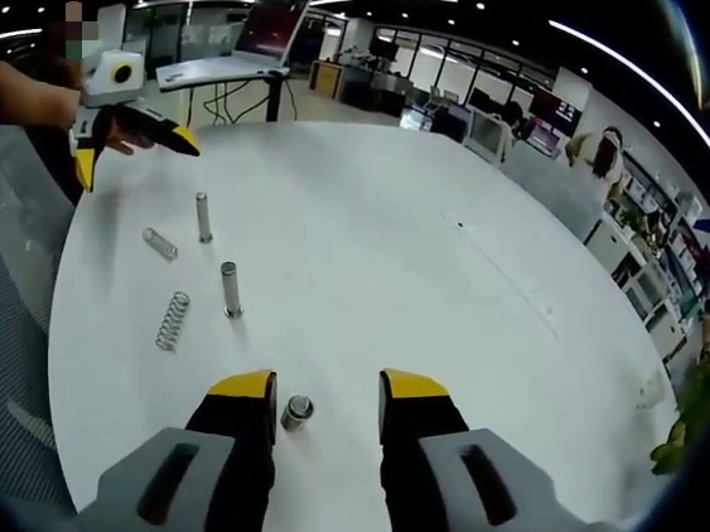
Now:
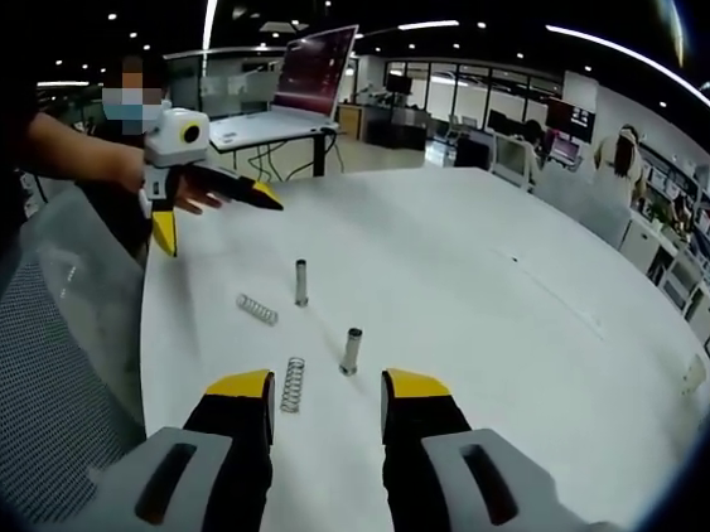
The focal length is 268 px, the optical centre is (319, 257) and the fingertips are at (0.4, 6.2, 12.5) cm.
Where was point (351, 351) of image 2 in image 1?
[229, 289]
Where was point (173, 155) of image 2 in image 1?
[103, 95]
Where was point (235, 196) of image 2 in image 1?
[156, 138]
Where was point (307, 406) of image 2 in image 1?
[185, 346]
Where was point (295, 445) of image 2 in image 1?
[171, 385]
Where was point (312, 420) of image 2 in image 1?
[188, 361]
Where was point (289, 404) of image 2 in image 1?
[165, 340]
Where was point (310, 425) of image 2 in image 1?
[187, 366]
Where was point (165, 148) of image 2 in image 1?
[96, 88]
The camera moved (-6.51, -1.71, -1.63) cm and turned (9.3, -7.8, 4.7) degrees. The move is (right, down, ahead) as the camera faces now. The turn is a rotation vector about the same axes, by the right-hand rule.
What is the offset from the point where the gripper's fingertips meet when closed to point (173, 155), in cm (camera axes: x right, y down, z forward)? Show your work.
In image 1: (103, 95)
Lens distortion: too large to triangulate
Depth ≈ 24.2 cm
Right of the camera ≈ -15.7 cm
Down from the camera ≈ -10.9 cm
From the fingertips = (right, down, depth) − fingertips = (-15.7, -10.9, 24.2) − (0.4, 6.2, 12.5) = (-16.1, -17.1, 11.7) cm
Would closing now pinch that exact spot? no
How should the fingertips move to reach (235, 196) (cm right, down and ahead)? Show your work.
In image 1: (156, 138)
Lens distortion: too large to triangulate
Depth ≈ 32.0 cm
Right of the camera ≈ -10.6 cm
Down from the camera ≈ -7.7 cm
From the fingertips = (right, down, depth) − fingertips = (-10.6, -7.7, 32.0) − (0.4, 6.2, 12.5) = (-11.0, -13.9, 19.5) cm
Would closing now pinch that exact spot? no
